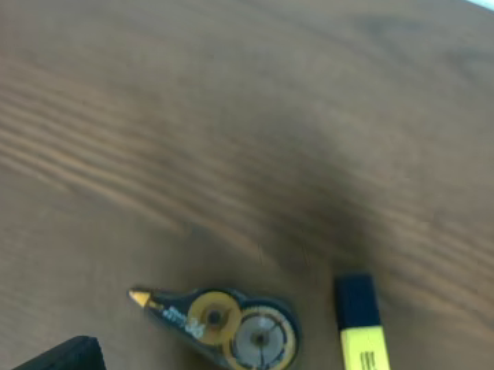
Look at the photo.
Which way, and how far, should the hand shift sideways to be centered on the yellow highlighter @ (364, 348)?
Looks like 3.3 centimeters to the right.
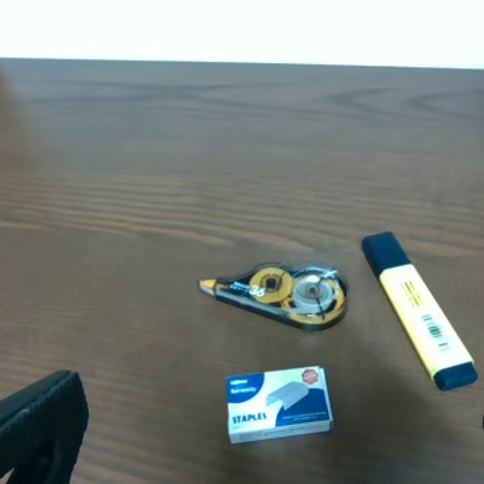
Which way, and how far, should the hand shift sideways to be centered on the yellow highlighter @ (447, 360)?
Looks like 9.1 centimeters to the right.
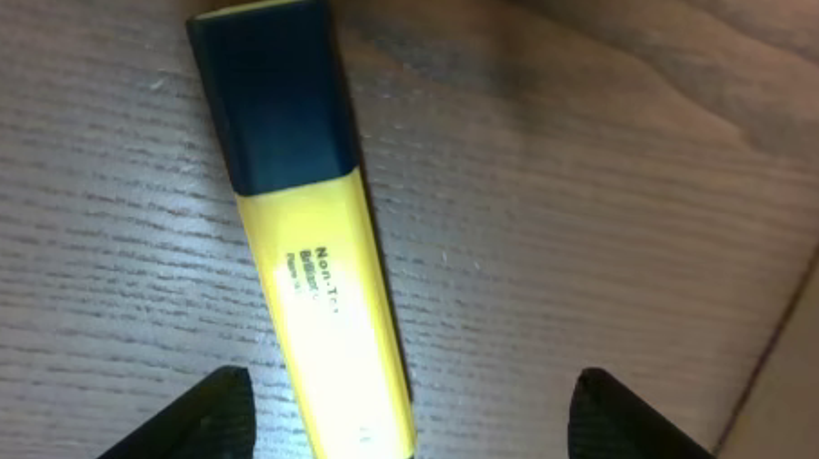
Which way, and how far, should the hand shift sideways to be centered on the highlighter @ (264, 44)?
Looks like 2.4 centimeters to the left.
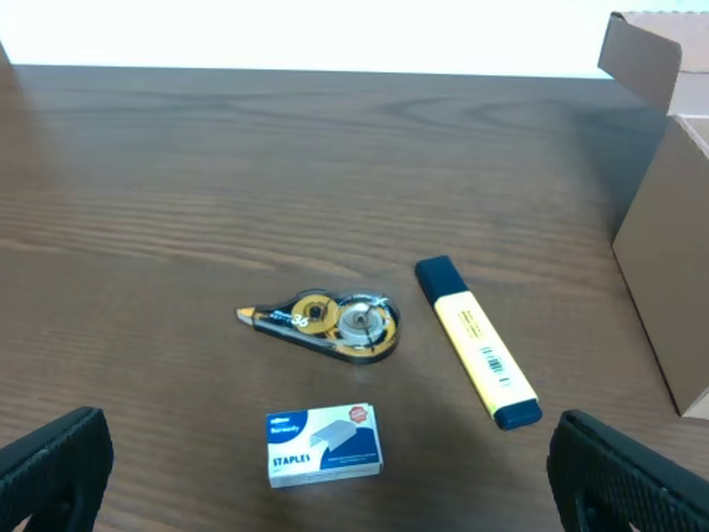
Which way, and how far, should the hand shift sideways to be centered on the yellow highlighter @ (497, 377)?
Looks like 8.8 centimeters to the right.
